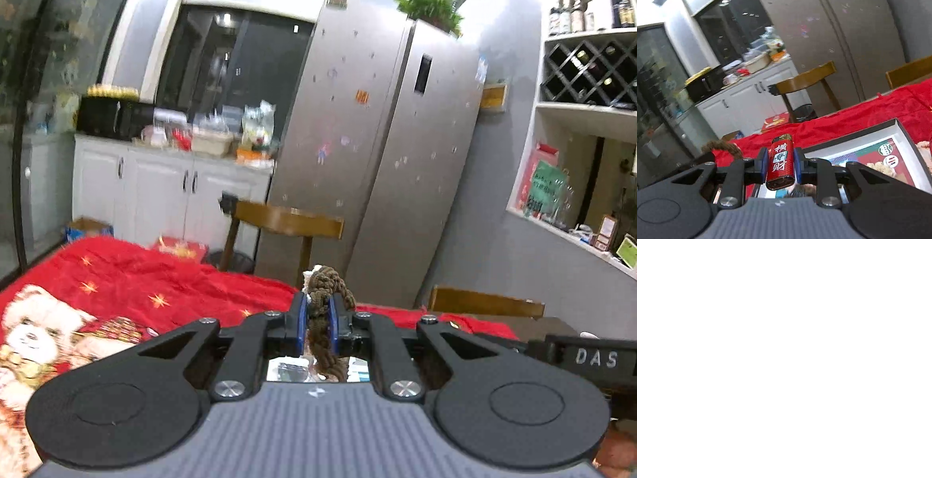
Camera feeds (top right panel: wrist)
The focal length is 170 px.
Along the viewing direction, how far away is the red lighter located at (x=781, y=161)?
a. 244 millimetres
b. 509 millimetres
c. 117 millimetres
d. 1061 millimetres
c

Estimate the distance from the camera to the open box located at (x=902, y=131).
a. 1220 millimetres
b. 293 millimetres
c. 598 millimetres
b

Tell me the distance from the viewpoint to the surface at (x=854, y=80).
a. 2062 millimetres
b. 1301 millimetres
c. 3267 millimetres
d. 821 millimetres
b

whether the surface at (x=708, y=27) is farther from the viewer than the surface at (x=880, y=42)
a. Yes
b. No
a

